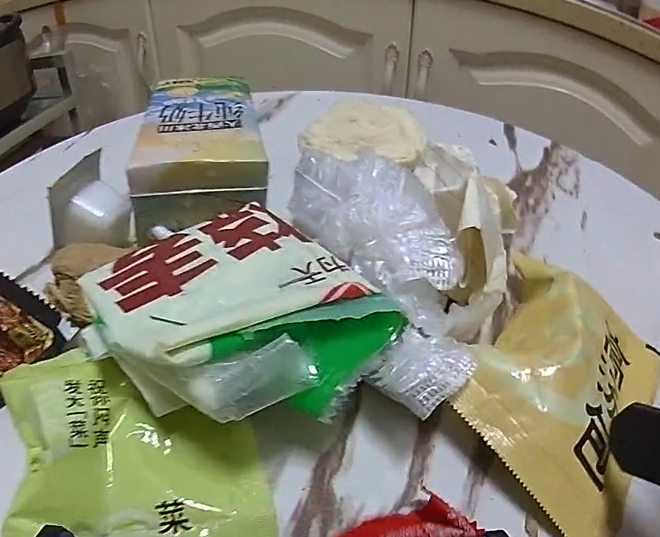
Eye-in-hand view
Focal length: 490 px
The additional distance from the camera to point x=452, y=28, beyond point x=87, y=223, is 48.9 centimeters.
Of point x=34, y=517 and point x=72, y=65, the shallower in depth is point x=34, y=517.
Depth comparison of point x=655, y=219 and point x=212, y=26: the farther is point x=212, y=26.
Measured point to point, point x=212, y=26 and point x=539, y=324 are 78.6 centimeters apart.
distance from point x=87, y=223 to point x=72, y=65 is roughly 86.2 centimeters
